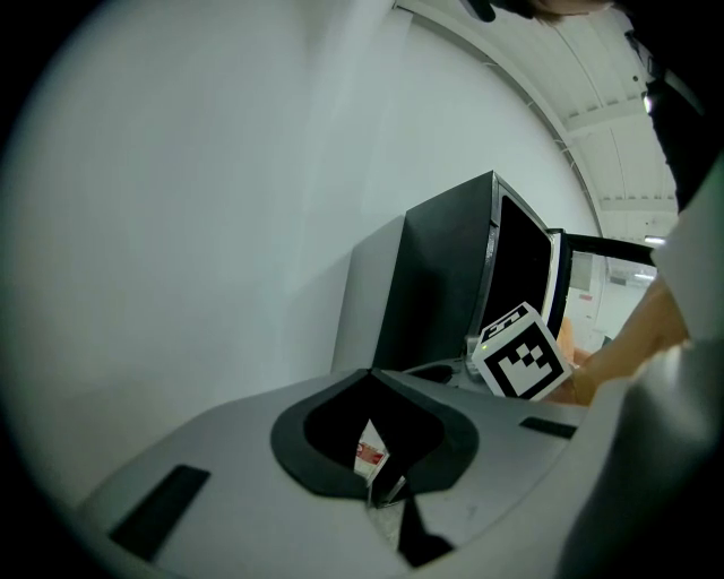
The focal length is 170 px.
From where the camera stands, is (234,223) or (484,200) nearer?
(484,200)

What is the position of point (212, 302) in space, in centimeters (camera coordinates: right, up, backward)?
(-43.3, -4.6, -38.6)

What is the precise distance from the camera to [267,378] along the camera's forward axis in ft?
1.516

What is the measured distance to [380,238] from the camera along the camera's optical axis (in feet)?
1.914

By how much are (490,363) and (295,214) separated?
50.2 cm

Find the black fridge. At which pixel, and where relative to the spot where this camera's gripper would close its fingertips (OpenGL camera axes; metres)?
[451, 284], offset (0.174, 0.057, -0.229)

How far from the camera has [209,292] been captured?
0.381m

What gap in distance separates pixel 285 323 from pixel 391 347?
0.335 metres

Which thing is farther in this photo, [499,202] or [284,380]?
[284,380]

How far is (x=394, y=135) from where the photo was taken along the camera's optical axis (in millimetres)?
529

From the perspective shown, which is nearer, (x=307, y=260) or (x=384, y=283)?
(x=307, y=260)

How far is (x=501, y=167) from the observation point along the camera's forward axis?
27.56 inches

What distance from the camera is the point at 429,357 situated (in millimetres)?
363

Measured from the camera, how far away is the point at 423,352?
0.387 metres

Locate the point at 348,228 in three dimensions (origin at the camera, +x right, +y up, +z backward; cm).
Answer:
(-4.9, 16.8, -48.3)

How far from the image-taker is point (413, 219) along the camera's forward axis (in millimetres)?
536

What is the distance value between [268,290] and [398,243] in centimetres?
45.4

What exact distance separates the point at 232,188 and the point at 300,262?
0.291 m
